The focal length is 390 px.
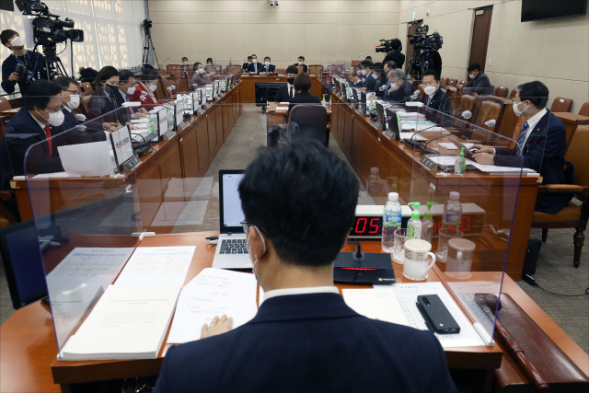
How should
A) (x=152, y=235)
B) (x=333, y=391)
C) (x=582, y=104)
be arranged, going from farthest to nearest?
(x=582, y=104)
(x=152, y=235)
(x=333, y=391)

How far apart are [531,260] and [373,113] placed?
253cm

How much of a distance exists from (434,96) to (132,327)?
4470 mm

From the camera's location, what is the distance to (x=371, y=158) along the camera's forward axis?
13.8ft

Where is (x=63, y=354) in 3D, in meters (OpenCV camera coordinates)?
(-0.61, 0.42, 1.04)

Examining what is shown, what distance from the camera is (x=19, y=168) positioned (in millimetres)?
2537

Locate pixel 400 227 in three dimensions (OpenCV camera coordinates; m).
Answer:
(0.44, 0.13, 1.62)

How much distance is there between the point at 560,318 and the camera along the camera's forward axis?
2.33 meters

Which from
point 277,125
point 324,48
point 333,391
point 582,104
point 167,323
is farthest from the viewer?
point 324,48

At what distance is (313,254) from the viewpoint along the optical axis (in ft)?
2.11

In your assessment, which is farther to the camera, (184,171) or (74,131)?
(184,171)

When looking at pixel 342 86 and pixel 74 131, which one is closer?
pixel 74 131

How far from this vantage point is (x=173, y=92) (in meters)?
6.29

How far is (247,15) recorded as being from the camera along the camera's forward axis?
13.7 m

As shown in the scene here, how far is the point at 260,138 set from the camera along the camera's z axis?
3.32m

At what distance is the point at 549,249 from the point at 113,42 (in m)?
11.9

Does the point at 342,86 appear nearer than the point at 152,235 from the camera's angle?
No

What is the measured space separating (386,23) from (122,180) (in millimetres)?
13689

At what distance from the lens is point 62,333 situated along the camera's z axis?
1.08 m

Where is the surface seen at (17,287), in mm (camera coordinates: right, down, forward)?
(-904, 298, 1276)

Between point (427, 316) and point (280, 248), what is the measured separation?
29.5 inches

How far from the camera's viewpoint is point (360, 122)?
191 inches

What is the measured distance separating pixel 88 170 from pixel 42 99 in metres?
1.11
